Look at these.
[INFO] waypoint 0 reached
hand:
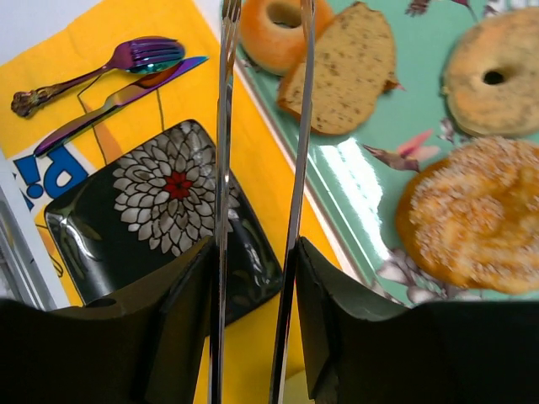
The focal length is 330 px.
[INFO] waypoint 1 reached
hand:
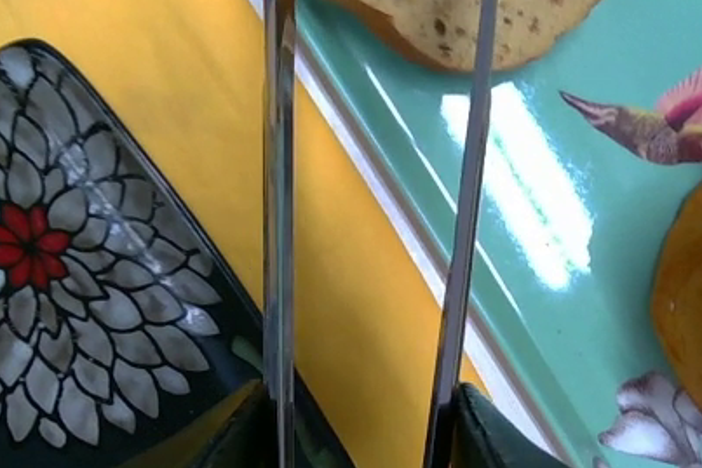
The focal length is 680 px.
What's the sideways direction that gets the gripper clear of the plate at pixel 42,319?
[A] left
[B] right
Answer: B
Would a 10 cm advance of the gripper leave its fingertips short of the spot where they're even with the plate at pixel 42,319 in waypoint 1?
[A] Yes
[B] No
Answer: B
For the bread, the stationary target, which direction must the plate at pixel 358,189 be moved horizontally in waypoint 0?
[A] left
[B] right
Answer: B
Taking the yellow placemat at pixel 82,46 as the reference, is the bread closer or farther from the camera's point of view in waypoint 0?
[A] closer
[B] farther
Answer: A
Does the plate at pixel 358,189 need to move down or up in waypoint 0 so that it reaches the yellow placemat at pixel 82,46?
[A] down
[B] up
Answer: B
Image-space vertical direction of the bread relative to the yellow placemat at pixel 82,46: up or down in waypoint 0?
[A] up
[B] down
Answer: B
